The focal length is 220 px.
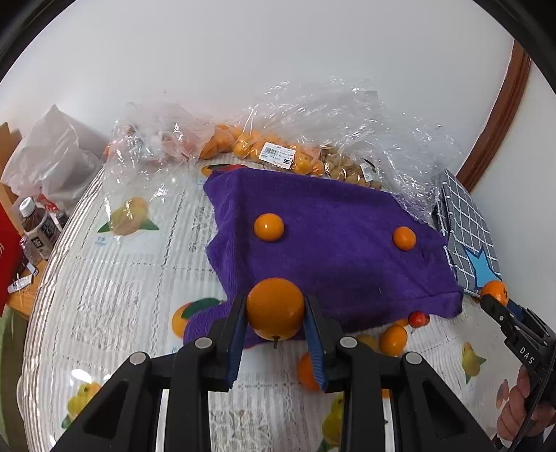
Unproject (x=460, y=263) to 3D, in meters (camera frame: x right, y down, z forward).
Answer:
(0.348, 0.062, 0.312)

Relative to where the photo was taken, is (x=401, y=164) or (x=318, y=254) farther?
(x=401, y=164)

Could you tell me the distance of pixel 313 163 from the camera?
0.38 m

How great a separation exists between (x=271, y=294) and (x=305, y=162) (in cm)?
30.8

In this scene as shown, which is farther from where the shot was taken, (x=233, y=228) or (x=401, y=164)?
(x=401, y=164)

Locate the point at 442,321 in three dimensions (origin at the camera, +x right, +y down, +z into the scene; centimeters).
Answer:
(25.0, 13.7, 24.2)

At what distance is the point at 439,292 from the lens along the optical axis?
260 mm

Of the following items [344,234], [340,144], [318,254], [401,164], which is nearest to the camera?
[318,254]

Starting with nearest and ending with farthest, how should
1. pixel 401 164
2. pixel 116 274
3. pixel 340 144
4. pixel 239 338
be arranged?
pixel 239 338
pixel 116 274
pixel 401 164
pixel 340 144

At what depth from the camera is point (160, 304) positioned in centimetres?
18.5

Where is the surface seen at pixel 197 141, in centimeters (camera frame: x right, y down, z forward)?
(-12.3, -13.2, 30.8)

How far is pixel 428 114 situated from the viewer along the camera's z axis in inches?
16.70

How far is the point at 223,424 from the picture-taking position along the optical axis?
4.86 inches

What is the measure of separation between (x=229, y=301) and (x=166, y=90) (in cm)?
43.0

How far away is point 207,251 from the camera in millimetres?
213

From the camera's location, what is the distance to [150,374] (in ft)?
0.18

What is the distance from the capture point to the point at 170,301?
19.0cm

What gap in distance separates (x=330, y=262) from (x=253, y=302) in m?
0.18

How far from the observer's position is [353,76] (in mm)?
370

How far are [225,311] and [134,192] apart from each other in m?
0.20

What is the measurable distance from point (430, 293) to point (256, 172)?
1.029ft

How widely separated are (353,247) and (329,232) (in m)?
0.04

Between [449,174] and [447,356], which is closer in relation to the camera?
[447,356]
